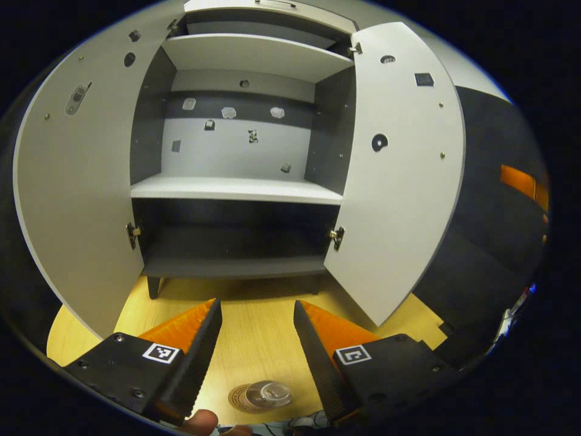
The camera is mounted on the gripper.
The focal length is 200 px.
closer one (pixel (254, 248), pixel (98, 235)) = pixel (98, 235)
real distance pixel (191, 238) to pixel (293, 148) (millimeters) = 457
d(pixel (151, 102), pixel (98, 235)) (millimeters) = 377
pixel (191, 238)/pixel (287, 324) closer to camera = pixel (287, 324)
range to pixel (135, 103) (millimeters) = 205
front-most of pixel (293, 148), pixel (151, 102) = pixel (151, 102)
